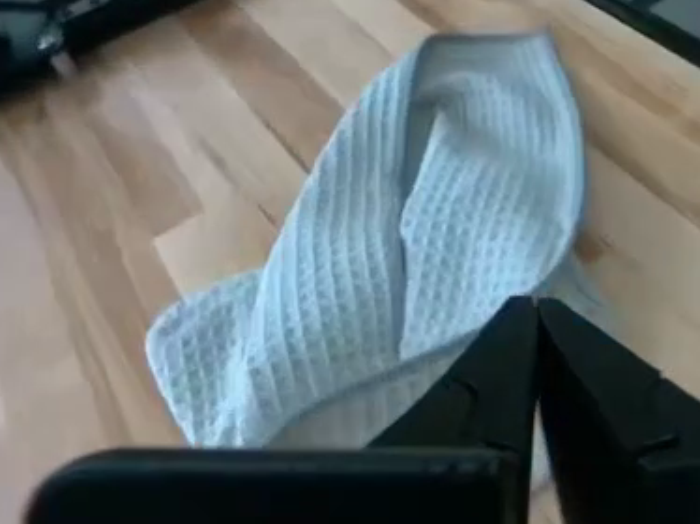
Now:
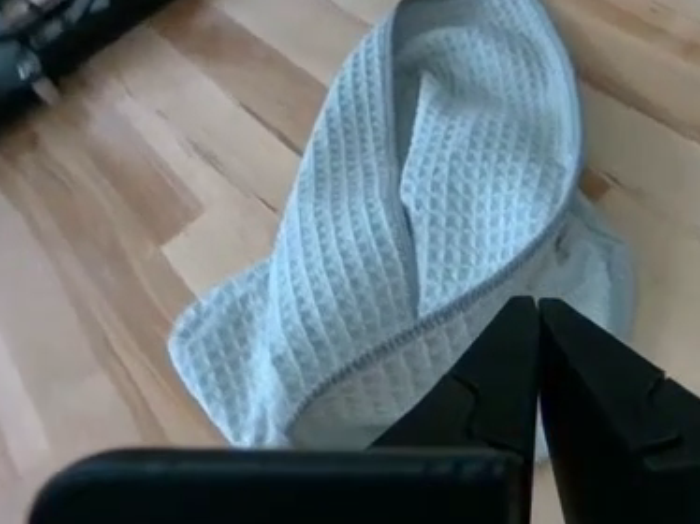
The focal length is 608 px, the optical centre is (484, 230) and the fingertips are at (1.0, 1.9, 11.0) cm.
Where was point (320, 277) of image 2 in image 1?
[310, 297]
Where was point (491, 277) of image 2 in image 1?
[476, 325]
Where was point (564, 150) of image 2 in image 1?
[564, 210]
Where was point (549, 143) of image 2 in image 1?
[551, 200]
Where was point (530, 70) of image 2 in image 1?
[541, 125]
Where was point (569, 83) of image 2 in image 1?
[577, 144]
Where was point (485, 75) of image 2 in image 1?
[498, 124]
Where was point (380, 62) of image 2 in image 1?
[399, 94]
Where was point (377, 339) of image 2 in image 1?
[356, 368]
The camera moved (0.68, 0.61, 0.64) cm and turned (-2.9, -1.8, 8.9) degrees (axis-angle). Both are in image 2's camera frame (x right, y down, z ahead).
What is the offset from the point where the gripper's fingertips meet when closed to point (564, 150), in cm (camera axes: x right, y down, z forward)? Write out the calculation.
Same point in image 1: (564, 210)
Lens distortion: small
Corrected for the turn = (564, 210) rotated by (2.9, 1.8, -8.9) degrees = (577, 165)
Shift in y = 165 - 150 = 15 px
Pixels from centre = 165 - 230 = -65 px
Depth = (focal length × move down - pixels from centre × move ahead) / shift = (608 × 0.61 - (-65) × 0.64) / 15 = (370.88 - (-41.6)) / 15 = 412.48 / 15 = 27.5 cm
Right of the camera = (x - centre x) × depth / focal length = (564 - 484) × 27.5 / 608 = 3.6 cm
Down from the camera = (y - centre y) × depth / focal length = (150 - 230) × 27.5 / 608 = -3.6 cm
From the fingertips = (right, down, depth) - fingertips = (3.6, -3.6, 27.5) - (1.0, 1.9, 11.0) = (2.6, -5.5, 16.5) cm
Would closing now pinch that exact spot? no
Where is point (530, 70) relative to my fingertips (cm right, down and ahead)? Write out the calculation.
Same point in image 1: (541, 125)
Lens distortion: small, but the shift is too small to rely on once the turn is undone
Depth by eye ≈ 33.0 cm
Right of the camera = (x - centre x) × depth / focal length = (530 - 484) × 33.0 / 608 = 2.5 cm
Down from the camera = (y - centre y) × depth / focal length = (70 - 230) × 33.0 / 608 = -8.7 cm
From the fingertips = (right, down, depth) - fingertips = (2.5, -8.7, 33.0) - (1.0, 1.9, 11.0) = (1.5, -10.6, 22.0) cm
Would closing now pinch that exact spot? no
